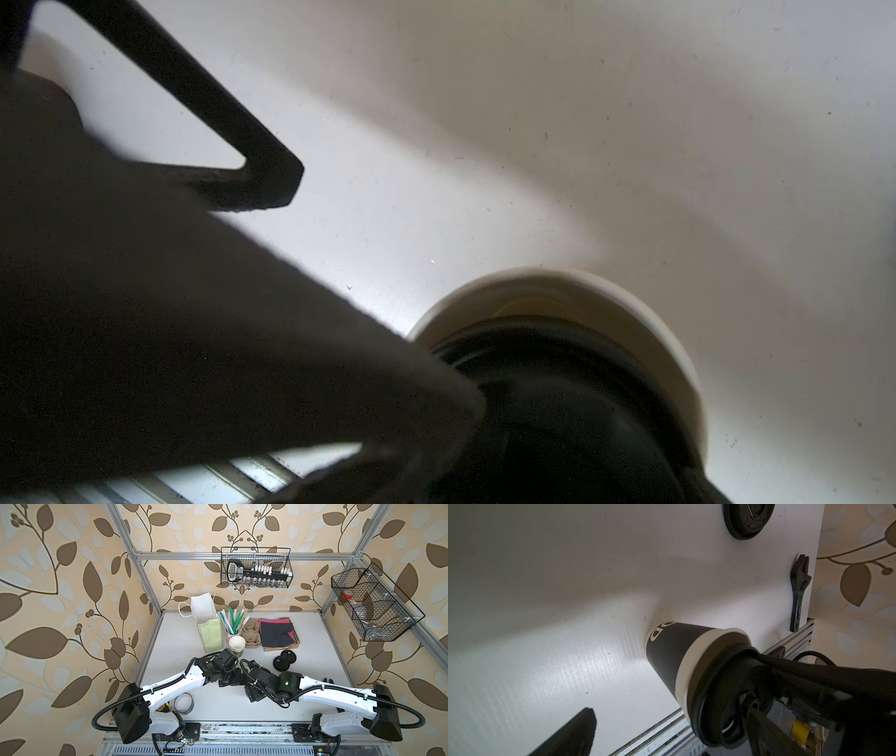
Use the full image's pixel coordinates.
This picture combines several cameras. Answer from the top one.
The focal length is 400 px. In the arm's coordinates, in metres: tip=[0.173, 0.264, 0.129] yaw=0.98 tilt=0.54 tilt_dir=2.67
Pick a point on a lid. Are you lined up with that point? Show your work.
Lid: at (566, 443)
Going straight down, the gripper lands at: (499, 492)
Error right in the picture ~ 0.016 m
Error up in the picture ~ 0.014 m
Picture right, in the arm's axes = (cos(yaw), sin(yaw)) = (cos(0.98), sin(0.98)) = (0.557, 0.830)
Picture up, in the arm's axes = (-sin(yaw), cos(yaw)) = (-0.830, 0.557)
Move = error right * picture right + error up * picture up = 0.016 * (0.557, 0.830) + 0.014 * (-0.830, 0.557) = (-0.003, 0.021) m
Target = tip + move = (0.173, 0.264) + (-0.003, 0.021) = (0.170, 0.285) m
Length of the move = sqrt((-0.003)**2 + 0.021**2) = 0.021 m
Lined up (within 0.02 m)? 0.021 >= 0.02, so no
